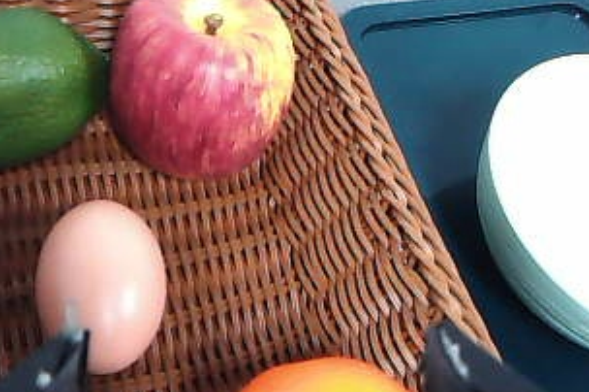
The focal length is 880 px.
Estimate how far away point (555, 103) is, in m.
0.392
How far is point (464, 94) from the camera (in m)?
0.440
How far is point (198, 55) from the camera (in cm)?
31.1
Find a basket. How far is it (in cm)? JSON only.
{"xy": [305, 257], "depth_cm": 35.0}
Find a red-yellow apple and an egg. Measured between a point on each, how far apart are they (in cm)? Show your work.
Red-yellow apple: at (200, 82), depth ≈ 31.1 cm
Egg: at (101, 266), depth ≈ 29.0 cm
Difference in the image plane ≈ 6.9 cm
Depth difference = 31.1 - 29.0 = 2.1 cm
Straight-line distance = √(difference in the image plane² + depth difference²) = √(6.9² + 2.1²) = 7.2 cm
